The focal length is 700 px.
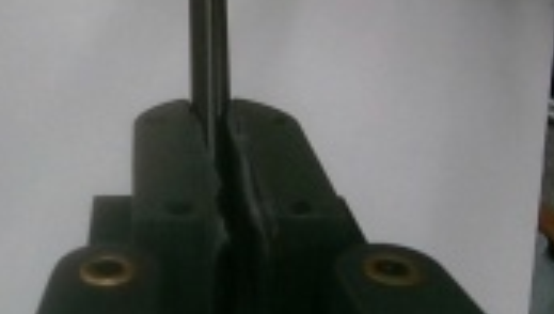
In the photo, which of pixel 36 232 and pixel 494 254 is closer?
pixel 36 232

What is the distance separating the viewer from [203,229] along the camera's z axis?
2.98 inches

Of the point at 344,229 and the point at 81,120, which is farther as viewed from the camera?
the point at 81,120

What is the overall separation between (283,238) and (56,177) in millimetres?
156

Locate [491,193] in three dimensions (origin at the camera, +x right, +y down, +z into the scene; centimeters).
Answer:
(7.5, 1.3, 26.9)

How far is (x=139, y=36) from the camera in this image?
0.263 m

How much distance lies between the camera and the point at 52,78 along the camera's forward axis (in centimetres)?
23.8

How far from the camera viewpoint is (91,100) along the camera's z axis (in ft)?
0.779

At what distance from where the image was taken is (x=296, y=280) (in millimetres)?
77

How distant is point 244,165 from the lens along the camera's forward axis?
0.089 metres

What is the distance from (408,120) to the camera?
0.920 ft

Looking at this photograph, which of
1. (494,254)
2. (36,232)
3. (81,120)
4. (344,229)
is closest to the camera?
(344,229)

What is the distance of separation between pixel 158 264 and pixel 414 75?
24.1cm

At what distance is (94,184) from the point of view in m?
0.218

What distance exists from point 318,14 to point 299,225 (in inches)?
9.30

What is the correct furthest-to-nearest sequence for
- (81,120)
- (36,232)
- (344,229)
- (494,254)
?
(494,254) > (81,120) > (36,232) > (344,229)

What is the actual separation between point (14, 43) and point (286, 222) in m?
0.196

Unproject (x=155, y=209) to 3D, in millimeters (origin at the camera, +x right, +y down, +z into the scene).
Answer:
(-14, 6, 77)

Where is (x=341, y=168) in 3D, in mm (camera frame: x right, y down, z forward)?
(21, 4, 255)

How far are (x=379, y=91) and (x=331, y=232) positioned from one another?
0.698ft

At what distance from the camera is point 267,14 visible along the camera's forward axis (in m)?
0.293

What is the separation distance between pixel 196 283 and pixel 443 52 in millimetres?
254
